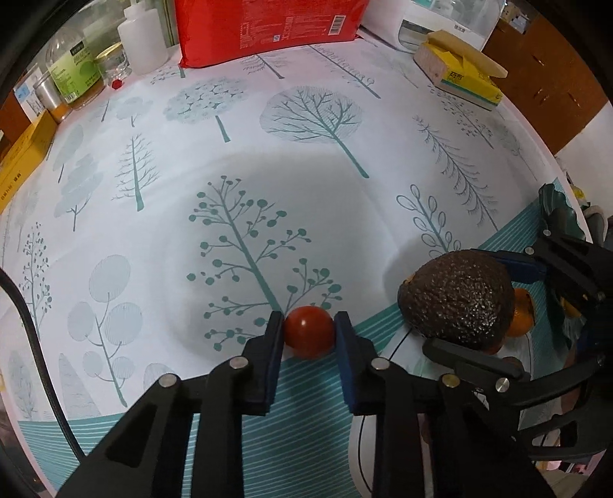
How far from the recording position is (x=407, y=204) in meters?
0.160

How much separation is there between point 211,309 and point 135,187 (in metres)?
0.117

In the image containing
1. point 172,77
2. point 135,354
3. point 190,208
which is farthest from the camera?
point 172,77

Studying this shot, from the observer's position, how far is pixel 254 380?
72 millimetres

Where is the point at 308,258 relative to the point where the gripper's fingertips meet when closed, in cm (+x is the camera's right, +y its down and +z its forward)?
(0.2, -3.6, 1.0)

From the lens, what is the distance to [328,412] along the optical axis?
115mm

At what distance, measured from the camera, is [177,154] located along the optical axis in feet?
0.509

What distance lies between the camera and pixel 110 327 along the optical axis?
0.113 metres

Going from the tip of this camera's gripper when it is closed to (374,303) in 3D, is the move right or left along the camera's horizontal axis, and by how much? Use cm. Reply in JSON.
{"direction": "right", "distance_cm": 4.2}

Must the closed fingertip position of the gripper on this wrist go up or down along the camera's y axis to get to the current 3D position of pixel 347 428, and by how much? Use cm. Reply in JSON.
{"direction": "down", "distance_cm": 6.6}

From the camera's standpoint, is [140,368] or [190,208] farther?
[190,208]

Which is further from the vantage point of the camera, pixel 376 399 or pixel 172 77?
pixel 172 77

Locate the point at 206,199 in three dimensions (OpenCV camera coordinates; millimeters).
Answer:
(-66, -40, 145)

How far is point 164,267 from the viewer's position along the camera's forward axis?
12.9cm

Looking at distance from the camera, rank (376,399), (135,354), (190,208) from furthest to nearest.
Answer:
(190,208) → (135,354) → (376,399)

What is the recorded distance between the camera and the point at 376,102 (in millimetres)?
197

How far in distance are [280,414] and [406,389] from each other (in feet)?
0.270

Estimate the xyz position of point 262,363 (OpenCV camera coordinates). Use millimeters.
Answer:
(-15, 38, 79)

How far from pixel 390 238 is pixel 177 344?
15.1cm

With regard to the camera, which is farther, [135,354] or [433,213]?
[433,213]

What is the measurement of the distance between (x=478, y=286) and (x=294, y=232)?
0.357ft

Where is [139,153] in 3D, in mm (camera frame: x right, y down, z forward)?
(-145, -93, 153)

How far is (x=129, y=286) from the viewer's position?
12.3 cm

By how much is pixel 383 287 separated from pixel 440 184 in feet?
0.361

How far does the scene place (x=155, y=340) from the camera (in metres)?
0.116

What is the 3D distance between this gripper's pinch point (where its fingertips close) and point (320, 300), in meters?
0.015

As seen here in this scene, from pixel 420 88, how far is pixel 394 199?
0.697 feet
